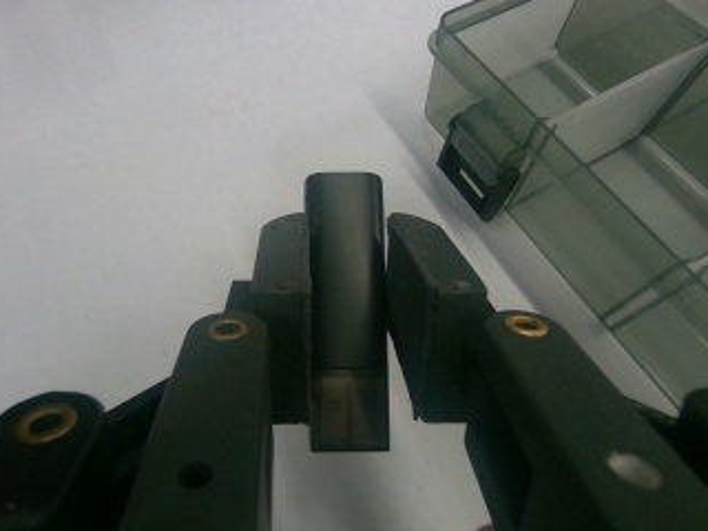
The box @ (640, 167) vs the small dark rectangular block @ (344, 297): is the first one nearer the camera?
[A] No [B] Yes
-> A
